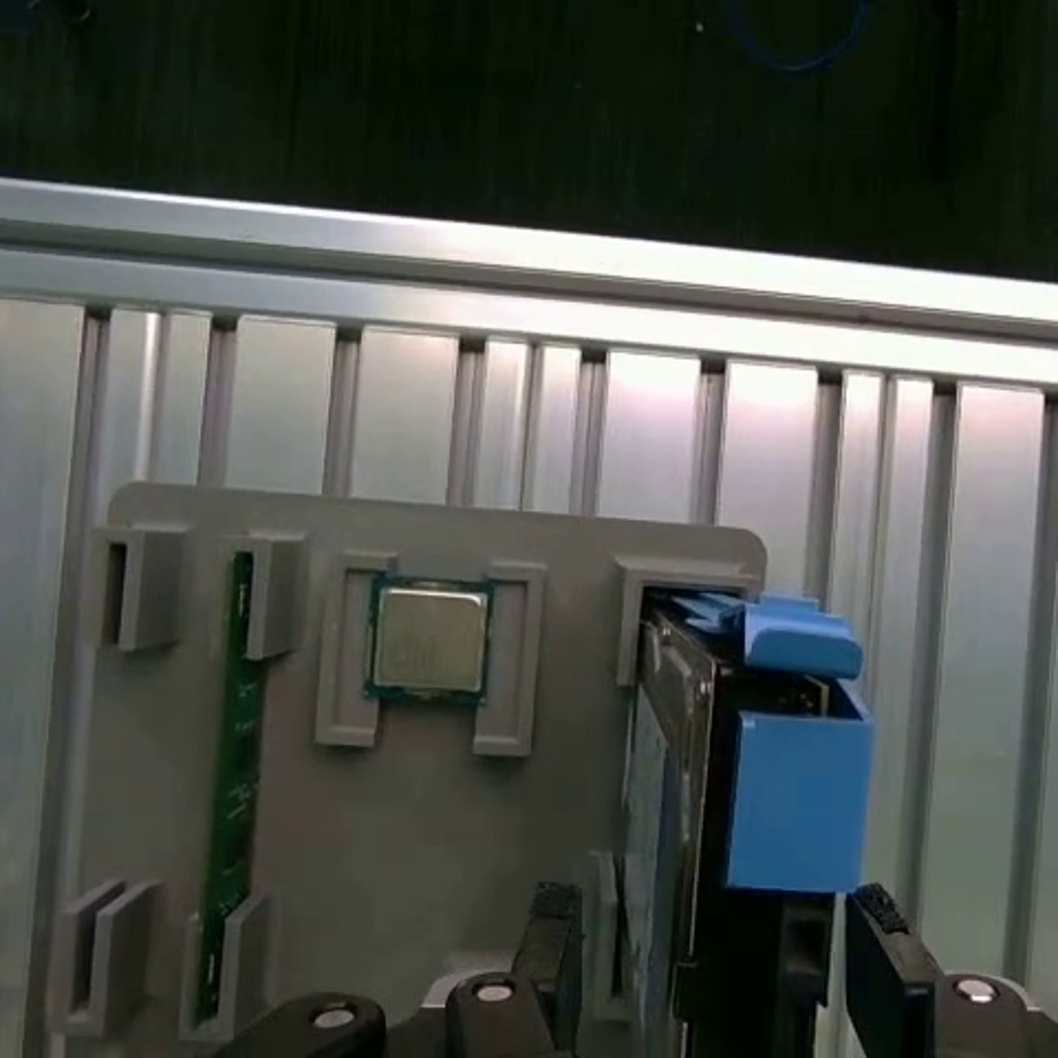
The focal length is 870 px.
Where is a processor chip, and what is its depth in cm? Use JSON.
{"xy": [428, 622], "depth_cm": 26.0}
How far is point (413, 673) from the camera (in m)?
0.260
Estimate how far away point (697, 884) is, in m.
0.132
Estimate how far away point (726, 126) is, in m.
1.085
